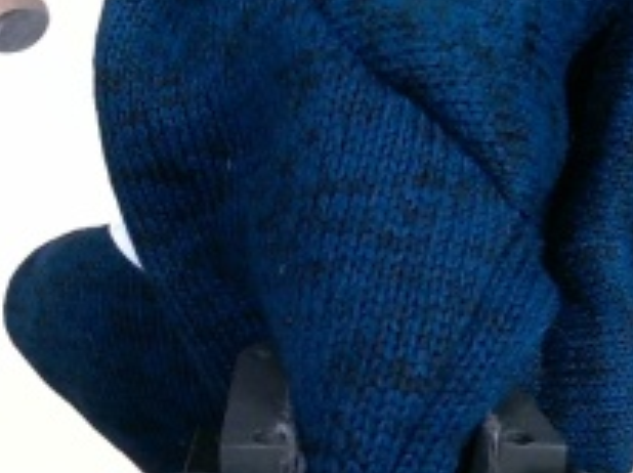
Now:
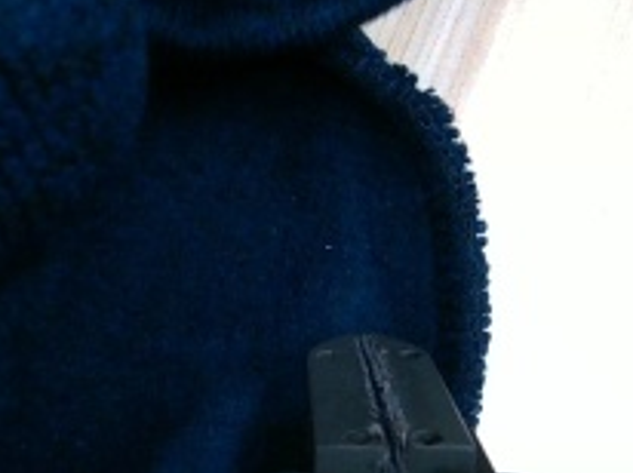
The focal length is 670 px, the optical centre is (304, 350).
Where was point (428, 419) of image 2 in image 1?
on the gripper
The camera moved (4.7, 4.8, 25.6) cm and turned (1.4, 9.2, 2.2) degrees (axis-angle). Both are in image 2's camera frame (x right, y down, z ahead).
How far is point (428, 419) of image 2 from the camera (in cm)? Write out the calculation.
Match in image 1: it moves with the camera, so can't triangulate
Depth ≈ 8.0 cm
